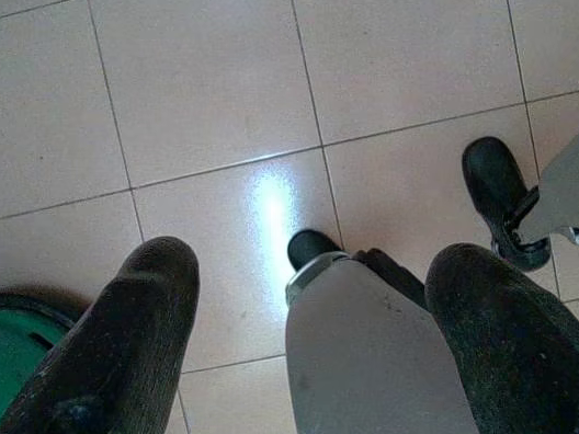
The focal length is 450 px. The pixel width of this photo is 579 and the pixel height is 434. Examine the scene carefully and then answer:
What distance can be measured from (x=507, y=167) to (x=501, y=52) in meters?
0.16

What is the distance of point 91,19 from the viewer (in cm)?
63.6

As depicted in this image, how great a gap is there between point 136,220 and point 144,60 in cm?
23.2

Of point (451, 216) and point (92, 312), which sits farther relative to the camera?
point (451, 216)

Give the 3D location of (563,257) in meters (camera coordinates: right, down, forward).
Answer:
(0.390, 0.057, 0.628)

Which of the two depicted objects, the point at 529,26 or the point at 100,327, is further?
the point at 529,26

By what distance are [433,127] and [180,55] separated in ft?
1.23

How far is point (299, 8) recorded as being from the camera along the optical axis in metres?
0.62

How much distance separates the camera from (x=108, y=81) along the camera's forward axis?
2.103 feet

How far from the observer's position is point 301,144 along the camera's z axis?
63.3 centimetres

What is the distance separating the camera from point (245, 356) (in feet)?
2.16

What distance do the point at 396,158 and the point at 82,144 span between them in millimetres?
457

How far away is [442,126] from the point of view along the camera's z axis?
2.057 ft

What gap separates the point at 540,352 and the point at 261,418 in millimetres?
665

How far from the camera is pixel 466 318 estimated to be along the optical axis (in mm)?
85

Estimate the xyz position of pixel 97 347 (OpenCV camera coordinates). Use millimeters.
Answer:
(-28, 19, 62)

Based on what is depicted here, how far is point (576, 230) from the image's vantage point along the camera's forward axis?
46.1 centimetres

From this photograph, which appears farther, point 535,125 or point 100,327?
point 535,125

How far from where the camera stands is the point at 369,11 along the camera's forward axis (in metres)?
0.62

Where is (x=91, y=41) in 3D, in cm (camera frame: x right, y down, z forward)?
(-28.6, -25.5, 63.8)

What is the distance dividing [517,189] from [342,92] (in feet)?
0.88
